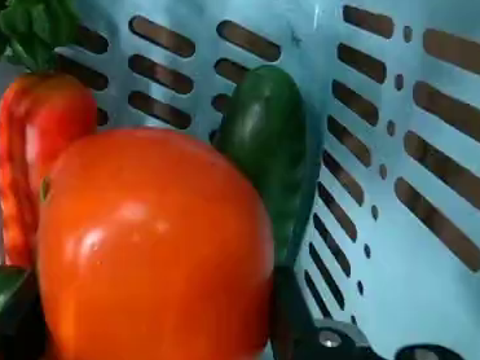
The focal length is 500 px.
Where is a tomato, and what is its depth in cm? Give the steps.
Location: (157, 242)
Endpoints: (38, 271), (271, 271)
Size in the image = 271 − 38 = 233 px
True size ≈ 5.8 cm
Distance from the camera = focal length × true size ÷ size in the image = 500 × 5.8 ÷ 233 = 12.4 cm
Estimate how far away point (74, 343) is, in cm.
11.5
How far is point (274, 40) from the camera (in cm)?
23.9
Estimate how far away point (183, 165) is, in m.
0.127
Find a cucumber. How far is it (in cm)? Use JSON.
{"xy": [263, 130], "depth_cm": 21.7}
